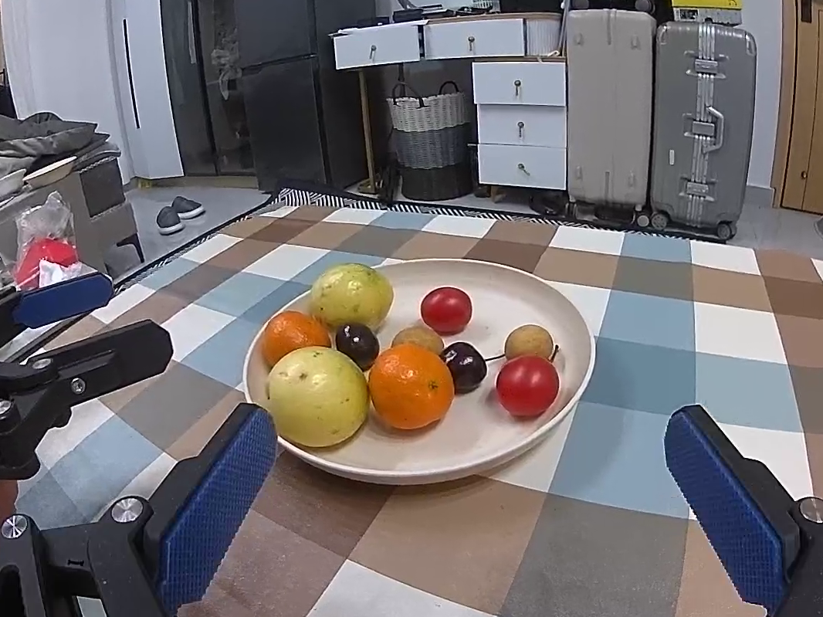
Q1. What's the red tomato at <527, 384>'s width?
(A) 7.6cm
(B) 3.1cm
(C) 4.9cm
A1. B

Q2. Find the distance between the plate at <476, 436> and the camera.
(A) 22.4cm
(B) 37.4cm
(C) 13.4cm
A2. A

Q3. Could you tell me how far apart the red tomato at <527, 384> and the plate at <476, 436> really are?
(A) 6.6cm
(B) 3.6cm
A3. B

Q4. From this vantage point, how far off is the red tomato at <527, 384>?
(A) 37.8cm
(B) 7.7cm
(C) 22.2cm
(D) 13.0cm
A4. C

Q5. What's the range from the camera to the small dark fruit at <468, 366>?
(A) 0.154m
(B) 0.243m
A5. B

